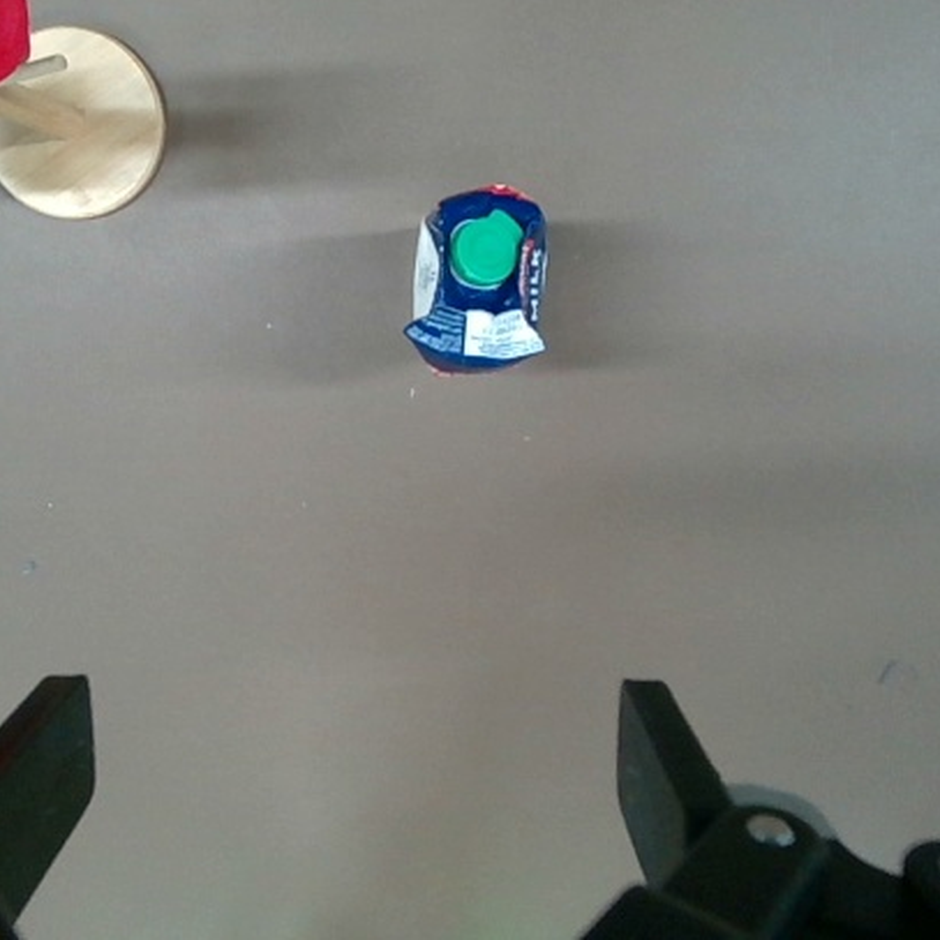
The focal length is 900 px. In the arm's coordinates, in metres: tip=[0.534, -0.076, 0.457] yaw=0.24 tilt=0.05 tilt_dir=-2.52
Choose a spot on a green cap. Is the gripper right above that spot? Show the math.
Green cap: at (483, 245)
Going straight down, the gripper lands at: (427, 414)
Offset right in the image ≈ 0.035 m
Offset up in the image ≈ 0.104 m
Image right, in the arm's axes = (cos(yaw), sin(yaw)) = (cos(0.24), sin(0.24)) = (0.971, 0.238)
Image up, in the arm's axes = (-sin(yaw), cos(yaw)) = (-0.238, 0.971)
Move = offset right × image right + offset up × image up = 0.035 × (0.971, 0.238) + 0.104 × (-0.238, 0.971) = (0.009, 0.109) m
New position = tip + move = (0.534, -0.076) + (0.009, 0.109) = (0.543, 0.033) m
Distance to move = √(0.009² + 0.109²) = 0.109 m
Lined up (within 0.02 m)? 0.109 ≥ 0.02, so no
